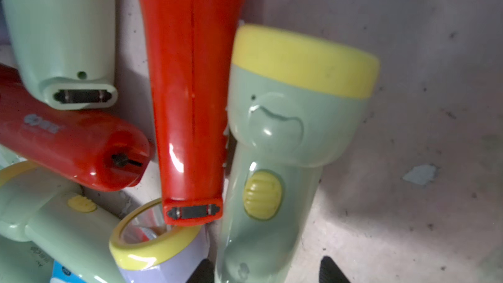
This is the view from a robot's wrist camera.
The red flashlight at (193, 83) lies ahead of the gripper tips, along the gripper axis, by 0.010 m.
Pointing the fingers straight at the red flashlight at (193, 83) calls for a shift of 0.024 m left and 0.074 m up.
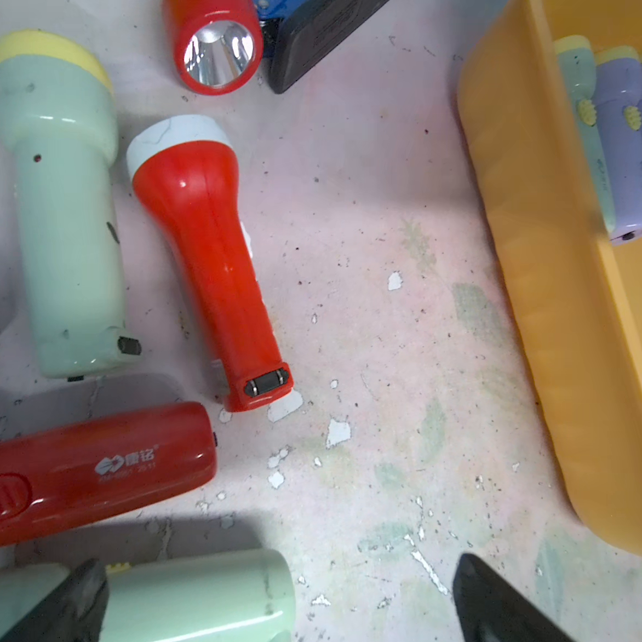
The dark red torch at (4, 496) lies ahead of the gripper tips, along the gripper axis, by 0.026 m.
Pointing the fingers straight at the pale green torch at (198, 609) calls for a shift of 0.031 m left and 0.057 m down.
